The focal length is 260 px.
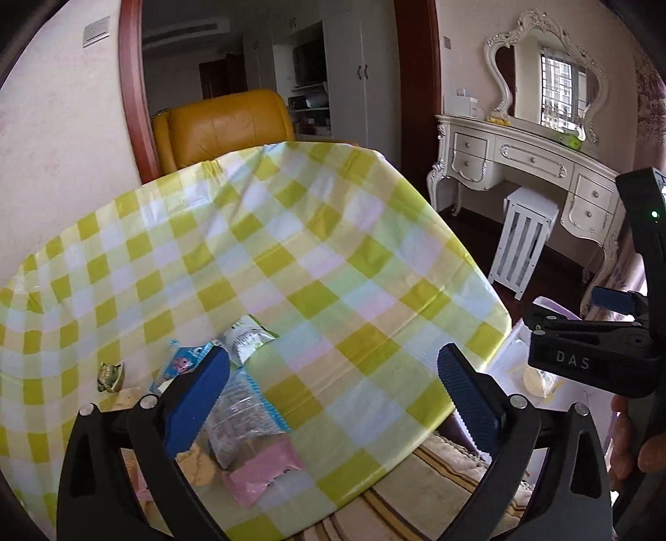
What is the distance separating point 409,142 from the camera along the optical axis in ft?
4.823

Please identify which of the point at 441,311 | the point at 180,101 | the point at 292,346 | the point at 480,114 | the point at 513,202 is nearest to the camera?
the point at 292,346

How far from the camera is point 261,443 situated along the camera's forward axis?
8.08 inches

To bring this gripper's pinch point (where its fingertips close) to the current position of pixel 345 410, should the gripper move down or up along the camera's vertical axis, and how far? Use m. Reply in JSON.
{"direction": "down", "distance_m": 0.100}

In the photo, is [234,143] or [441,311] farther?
[234,143]

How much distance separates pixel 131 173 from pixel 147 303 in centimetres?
44.8

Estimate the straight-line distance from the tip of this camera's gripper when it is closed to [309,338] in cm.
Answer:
18.3

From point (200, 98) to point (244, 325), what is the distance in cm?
500.3

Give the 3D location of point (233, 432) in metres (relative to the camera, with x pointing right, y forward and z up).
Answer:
(-0.089, 0.183, -0.137)

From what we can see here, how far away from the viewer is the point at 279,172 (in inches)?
20.99

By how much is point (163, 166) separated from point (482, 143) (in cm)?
168.0

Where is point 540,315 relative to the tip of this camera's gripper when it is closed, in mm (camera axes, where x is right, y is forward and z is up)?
(139, 0, 9)

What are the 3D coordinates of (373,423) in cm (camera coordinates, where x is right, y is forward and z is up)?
(3.8, 21.9, -14.2)

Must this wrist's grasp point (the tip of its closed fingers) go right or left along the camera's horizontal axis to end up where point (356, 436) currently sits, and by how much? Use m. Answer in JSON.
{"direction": "right", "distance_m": 0.022}

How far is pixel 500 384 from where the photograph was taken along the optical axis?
354 millimetres

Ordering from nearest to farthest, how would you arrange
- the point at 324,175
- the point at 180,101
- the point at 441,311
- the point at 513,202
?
the point at 441,311
the point at 324,175
the point at 513,202
the point at 180,101

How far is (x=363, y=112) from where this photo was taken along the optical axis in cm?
178.2

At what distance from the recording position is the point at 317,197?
462 millimetres

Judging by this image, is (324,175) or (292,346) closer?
(292,346)

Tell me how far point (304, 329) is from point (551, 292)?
1.521m

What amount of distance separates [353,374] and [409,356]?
0.225ft

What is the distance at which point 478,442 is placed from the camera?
6.5 centimetres

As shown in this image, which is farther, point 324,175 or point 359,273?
point 324,175

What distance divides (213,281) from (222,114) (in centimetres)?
117.6

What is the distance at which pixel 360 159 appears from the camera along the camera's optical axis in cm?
40.0

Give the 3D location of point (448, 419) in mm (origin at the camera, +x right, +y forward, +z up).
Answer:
(128, 234, -159)

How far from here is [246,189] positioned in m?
0.512
